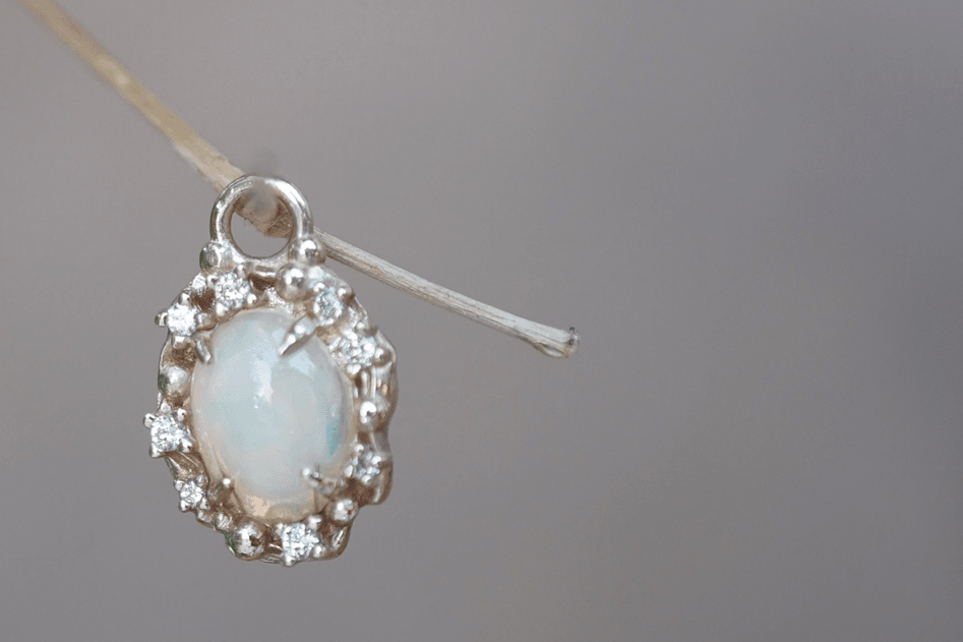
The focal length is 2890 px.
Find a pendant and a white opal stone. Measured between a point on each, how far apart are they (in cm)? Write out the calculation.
Pendant: pixel (273, 391), depth ≈ 10.2 cm
White opal stone: pixel (271, 415), depth ≈ 10.2 cm
Gap in the image plane ≈ 0.1 cm
Depth gap = 10.2 − 10.2 = 0.0 cm
Total distance = √(gap in the image plane² + depth gap²) = √(0.1² + 0.0²) = 0.1 cm
